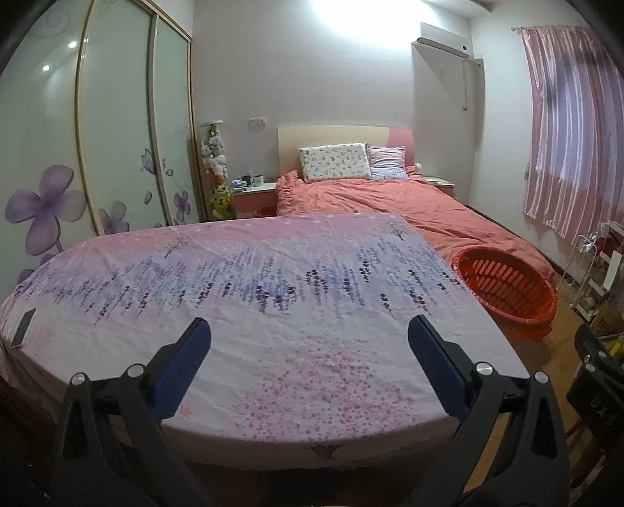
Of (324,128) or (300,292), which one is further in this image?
(324,128)

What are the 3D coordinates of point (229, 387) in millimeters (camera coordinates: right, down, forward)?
(-90, 147, 226)

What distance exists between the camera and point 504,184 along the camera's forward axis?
211.1cm

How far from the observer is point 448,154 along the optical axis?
248.2 centimetres

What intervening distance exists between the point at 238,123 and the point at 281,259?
7.202 feet

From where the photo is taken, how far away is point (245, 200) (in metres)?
2.147

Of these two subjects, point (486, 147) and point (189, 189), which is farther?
point (486, 147)

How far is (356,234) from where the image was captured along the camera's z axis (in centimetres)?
55.6

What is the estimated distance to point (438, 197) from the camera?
1.727 meters

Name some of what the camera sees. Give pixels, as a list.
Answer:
- phone [23, 328]
- wardrobe [98, 137]

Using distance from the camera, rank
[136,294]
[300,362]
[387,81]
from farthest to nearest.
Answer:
[387,81] → [136,294] → [300,362]

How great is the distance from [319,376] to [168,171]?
1892 millimetres

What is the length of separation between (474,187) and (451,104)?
117.5 cm

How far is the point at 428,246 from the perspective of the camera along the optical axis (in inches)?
19.56

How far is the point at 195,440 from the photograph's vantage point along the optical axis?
0.172 meters

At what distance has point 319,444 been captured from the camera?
6.87 inches

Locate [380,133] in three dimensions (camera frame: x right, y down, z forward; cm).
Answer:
(73.8, -128.6, 224.1)

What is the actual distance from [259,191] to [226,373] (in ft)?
6.653
